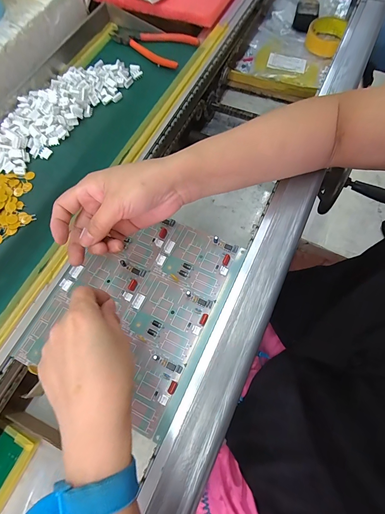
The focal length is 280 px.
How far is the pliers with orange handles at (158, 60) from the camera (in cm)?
46.8
